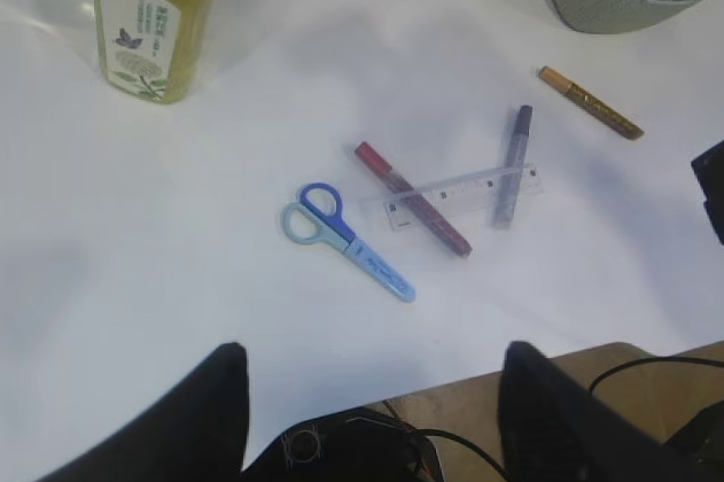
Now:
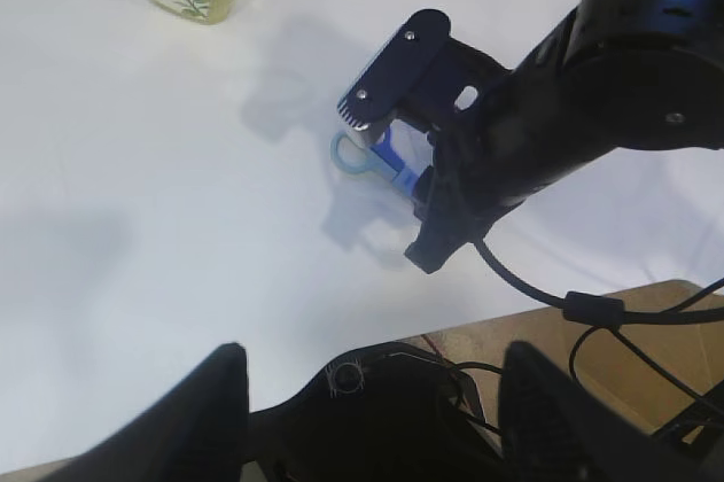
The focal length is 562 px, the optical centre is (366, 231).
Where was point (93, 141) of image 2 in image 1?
[44, 217]
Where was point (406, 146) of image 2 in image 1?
[357, 218]
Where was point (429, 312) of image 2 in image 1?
[381, 381]
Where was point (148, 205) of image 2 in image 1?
[98, 280]
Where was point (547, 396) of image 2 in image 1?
on the gripper
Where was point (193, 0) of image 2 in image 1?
[149, 83]
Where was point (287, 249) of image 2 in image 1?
[238, 321]
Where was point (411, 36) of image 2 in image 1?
moved
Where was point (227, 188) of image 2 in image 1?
[179, 261]
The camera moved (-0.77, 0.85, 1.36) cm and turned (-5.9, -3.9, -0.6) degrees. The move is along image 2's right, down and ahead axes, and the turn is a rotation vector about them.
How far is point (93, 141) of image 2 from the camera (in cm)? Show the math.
Same point in image 1: (44, 217)
Lens distortion: small
With the camera's turn undone = (44, 217) rotated by (5.9, 3.9, 0.6) degrees = (91, 157)
Parallax in y = 157 - 141 = 16 px
Pixels from centre = 157 - 231 = -74 px
Depth = (focal length * move down - pixels from centre * move ahead) / parallax = (562 * 0.85 - (-74) * 1.36) / 16 = (477.7 - (-100.64)) / 16 = 578.34 / 16 = 36.1 cm
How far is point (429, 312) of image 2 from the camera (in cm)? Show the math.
Same point in image 1: (381, 381)
Lens distortion: small
With the camera's turn undone = (381, 381) rotated by (5.9, 3.9, 0.6) degrees = (417, 321)
Parallax in x = 417 - 429 = -12 px
Pixels from centre = 417 - 366 = 51 px
Depth = (focal length * move right - pixels from centre * move ahead) / parallax = (562 * (-0.77) - 51 * 1.36) / (-12) = (-432.74 - 69.36) / (-12) = -502.1 / (-12) = 41.8 cm
